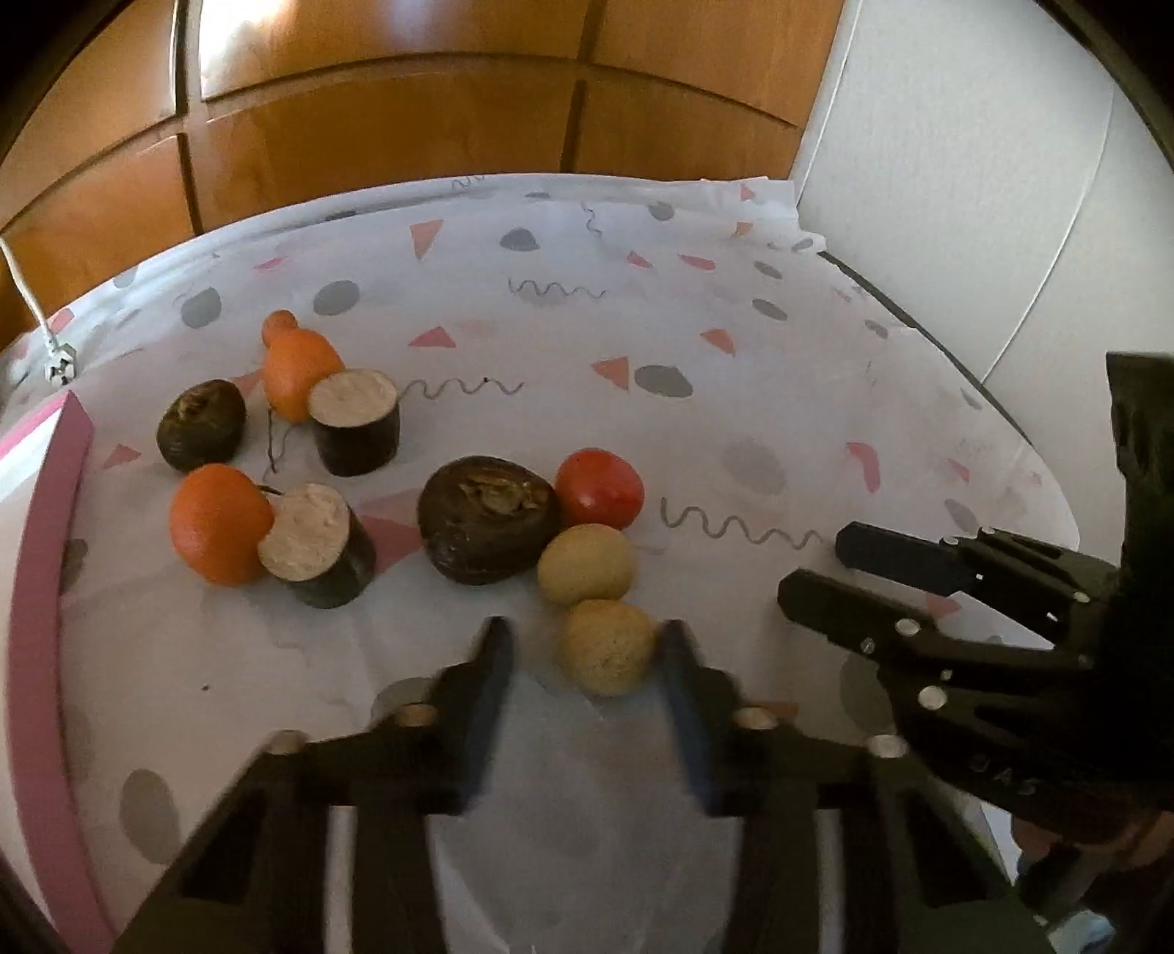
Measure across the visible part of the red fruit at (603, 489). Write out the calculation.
True size ≈ 2.9 cm
Opposite edges: (554, 488), (644, 490)
Size in the image = √((644 − 554)² + (490 − 488)²) = 90 px
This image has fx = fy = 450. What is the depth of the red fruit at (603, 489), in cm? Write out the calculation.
Depth = focal length × true size / size in the image = 450 × 2.9 / 90 = 14.5 cm
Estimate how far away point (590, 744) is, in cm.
11.1
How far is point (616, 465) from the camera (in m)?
0.15
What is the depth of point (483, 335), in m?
0.22
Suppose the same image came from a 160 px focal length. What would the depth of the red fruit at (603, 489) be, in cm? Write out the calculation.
Depth = focal length × true size / size in the image = 160 × 2.9 / 90 = 5.2 cm
